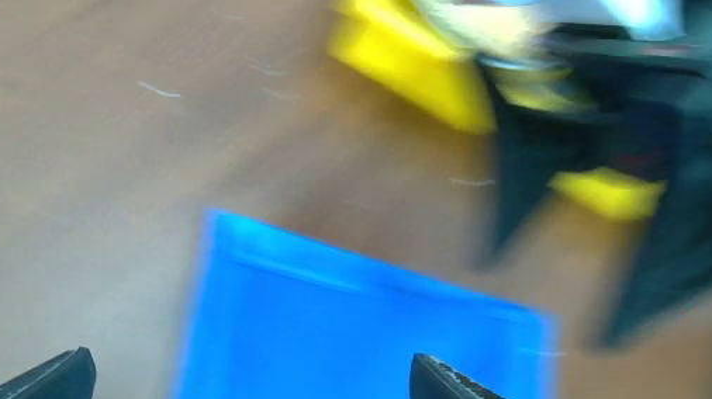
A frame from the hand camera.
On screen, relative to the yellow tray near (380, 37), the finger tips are lower.
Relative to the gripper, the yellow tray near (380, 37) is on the right.
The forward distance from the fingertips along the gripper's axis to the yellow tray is 0.309 metres.
